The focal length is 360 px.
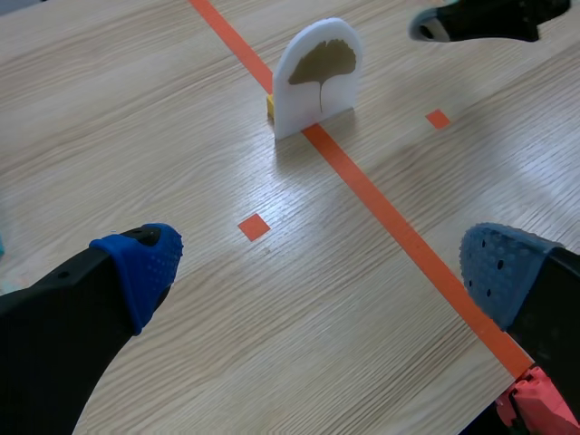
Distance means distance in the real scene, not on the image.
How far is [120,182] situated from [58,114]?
106 mm

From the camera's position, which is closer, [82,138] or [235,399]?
[235,399]

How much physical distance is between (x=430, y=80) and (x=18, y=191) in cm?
40.4

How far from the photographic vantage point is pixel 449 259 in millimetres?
289

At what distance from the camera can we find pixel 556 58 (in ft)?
1.235

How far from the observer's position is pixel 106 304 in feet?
0.265

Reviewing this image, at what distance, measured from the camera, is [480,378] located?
9.99 inches

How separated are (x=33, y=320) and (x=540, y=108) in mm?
431

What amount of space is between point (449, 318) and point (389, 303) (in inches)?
1.85

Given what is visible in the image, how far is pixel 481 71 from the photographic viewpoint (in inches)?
14.54

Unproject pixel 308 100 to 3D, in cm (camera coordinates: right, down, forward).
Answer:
(1.4, -11.0, 31.5)

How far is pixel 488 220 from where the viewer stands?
30.2cm

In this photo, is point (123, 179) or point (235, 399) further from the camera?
point (123, 179)

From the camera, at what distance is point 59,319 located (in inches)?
2.68

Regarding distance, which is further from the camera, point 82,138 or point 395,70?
point 395,70

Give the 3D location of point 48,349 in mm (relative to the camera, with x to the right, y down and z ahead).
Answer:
(-46, 23, 66)

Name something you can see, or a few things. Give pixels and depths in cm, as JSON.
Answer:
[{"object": "ginkgo card", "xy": [317, 76], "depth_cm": 29.6}]

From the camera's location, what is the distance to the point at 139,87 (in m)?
0.356
